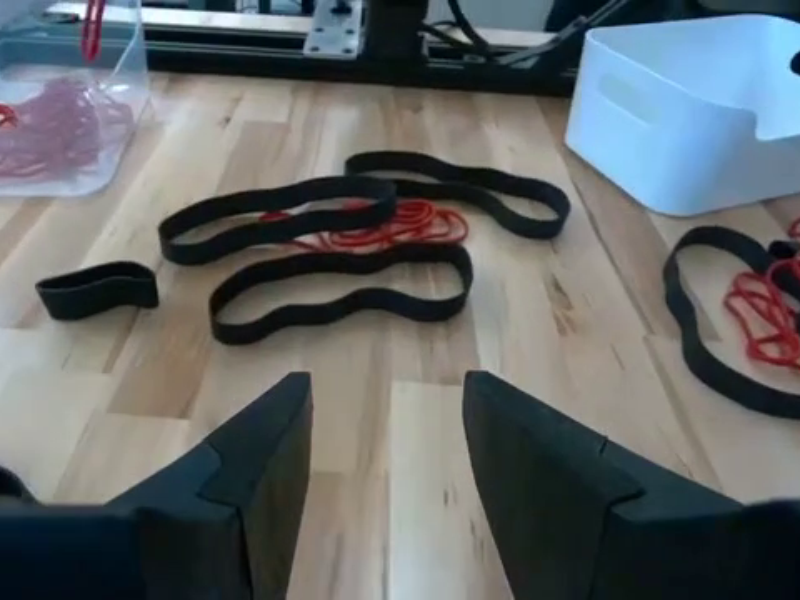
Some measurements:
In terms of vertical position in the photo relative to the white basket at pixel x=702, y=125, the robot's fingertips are further down.
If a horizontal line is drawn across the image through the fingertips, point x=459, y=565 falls below it.
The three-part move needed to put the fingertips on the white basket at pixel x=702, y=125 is 20 cm to the right, 5 cm up and 24 cm forward.
